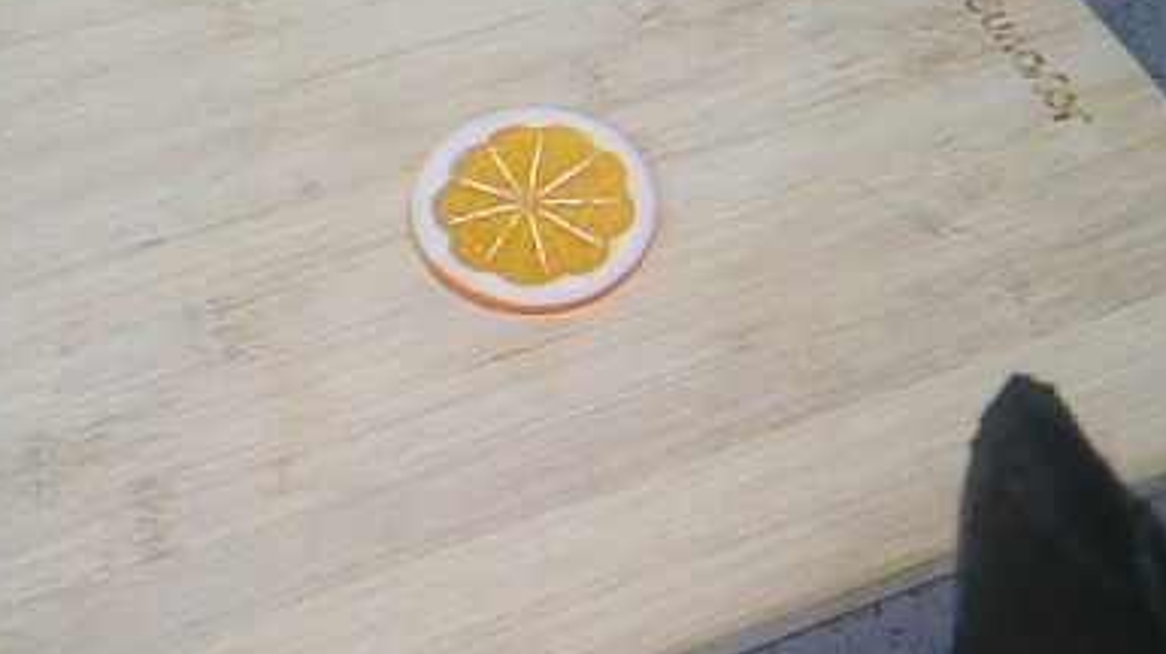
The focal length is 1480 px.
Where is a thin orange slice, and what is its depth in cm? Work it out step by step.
Pixel: (534, 207)
Edge pixels: (413, 208), (655, 208)
Apparent size = 655 - 413 = 242 px
Actual size ≈ 5.6 cm
Depth = focal length * actual size / apparent size = 1480 * 5.6 / 242 = 34.2 cm
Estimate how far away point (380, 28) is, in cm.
38.4
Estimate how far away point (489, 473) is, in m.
0.307
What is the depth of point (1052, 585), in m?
0.090
